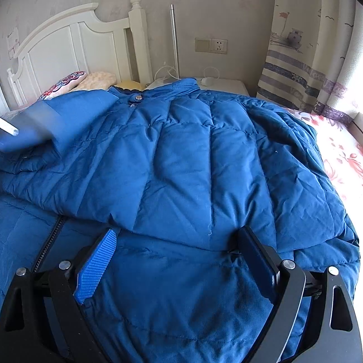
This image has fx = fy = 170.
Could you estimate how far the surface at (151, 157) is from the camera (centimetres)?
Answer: 13.9 cm.
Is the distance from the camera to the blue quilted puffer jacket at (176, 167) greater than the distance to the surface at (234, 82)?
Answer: No.
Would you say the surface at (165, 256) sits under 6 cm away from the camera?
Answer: No.
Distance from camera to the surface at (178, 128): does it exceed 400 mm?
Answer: No.
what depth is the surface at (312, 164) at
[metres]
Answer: 0.118 m.
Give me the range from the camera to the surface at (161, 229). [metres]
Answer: 0.104 m.
